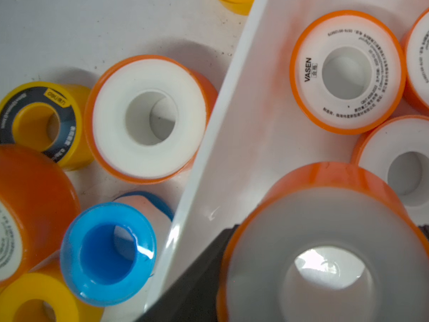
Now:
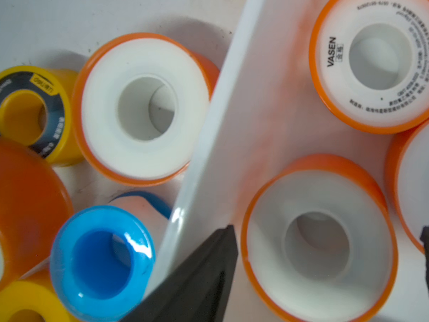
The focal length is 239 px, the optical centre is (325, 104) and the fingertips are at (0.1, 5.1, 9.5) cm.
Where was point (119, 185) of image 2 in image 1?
[123, 185]
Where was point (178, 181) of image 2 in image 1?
[175, 181]
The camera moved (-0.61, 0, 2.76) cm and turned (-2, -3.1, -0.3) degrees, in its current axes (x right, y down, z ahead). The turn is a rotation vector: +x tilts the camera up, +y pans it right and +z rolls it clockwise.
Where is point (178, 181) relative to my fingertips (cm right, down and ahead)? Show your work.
Same point in image 1: (175, 181)
Lens distortion: small
Corrected for the turn = (175, 181) rotated by (2, 3.1, 0.3) degrees = (194, 169)
Disparity in x = 194 − 178 = 16 px
Pixels from centre = 194 − 325 = -131 px
Depth = (focal length × move right − pixels from centre × move ahead) ÷ disparity = (239 × (-0.61) − (-131) × 2.76) ÷ 16 = (-145.79 − (-361.56)) ÷ 16 = 215.77 ÷ 16 = 13.5 cm
Right of the camera ≈ -8.3 cm
Down from the camera ≈ 4.1 cm
Offset = (right, down, depth) − fingertips = (-8.3, 4.1, 13.5) − (0.1, 5.1, 9.5) = (-8.4, -1.0, 4.0) cm
Between the fingers? no
